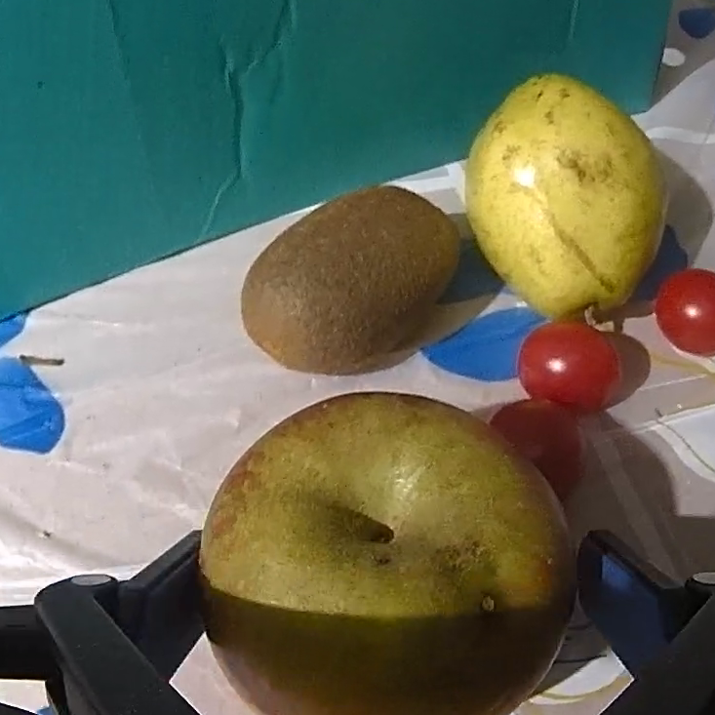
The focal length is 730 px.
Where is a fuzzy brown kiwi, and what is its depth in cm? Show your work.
Pixel: (350, 294)
Edges: (285, 229), (424, 336)
Apparent size = √((424 − 285)² + (336 − 229)²) = 175 px
Physical size ≈ 4.8 cm
Distance = focal length × physical size / apparent size = 730 × 4.8 / 175 = 20.0 cm
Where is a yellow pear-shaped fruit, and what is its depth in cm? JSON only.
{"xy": [565, 193], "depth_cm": 18.3}
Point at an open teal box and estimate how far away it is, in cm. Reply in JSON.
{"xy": [251, 113], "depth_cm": 20.6}
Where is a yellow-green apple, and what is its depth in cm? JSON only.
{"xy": [387, 552], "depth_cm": 10.8}
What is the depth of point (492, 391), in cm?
19.8
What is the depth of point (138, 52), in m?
0.173
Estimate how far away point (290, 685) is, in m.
0.103
